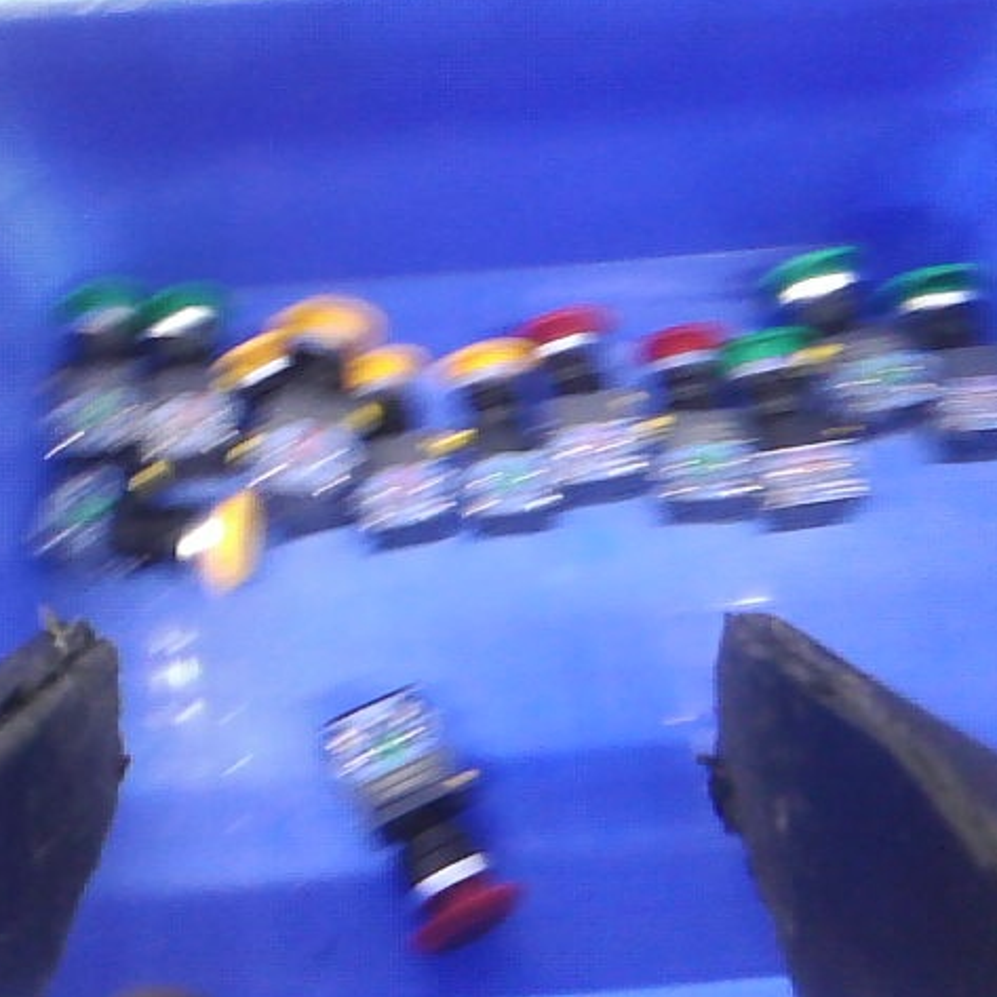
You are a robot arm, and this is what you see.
| the blue crate at pixel (473, 159) left/right of gripper | Right. |
| the dark red-capped button at pixel (477, 905) separation from fingertips | 25cm. |
| TCP approach distance the blue crate at pixel (473, 159) | 32cm. |
